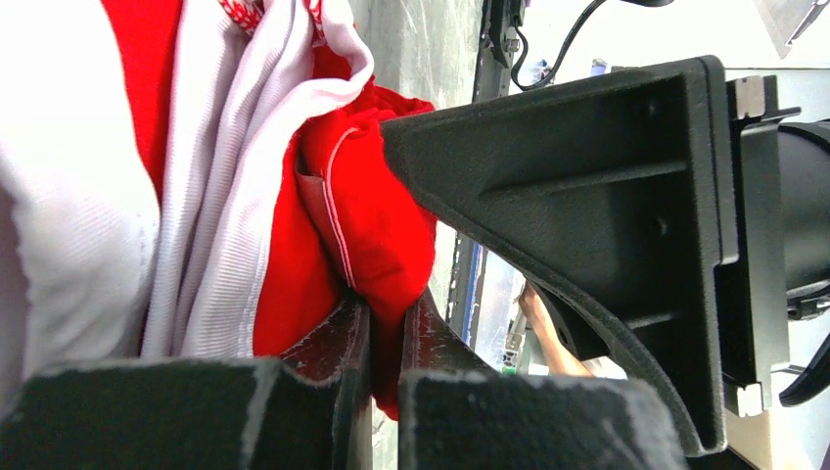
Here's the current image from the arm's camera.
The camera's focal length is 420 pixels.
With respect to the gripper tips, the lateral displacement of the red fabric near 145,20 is 3.9 cm left.
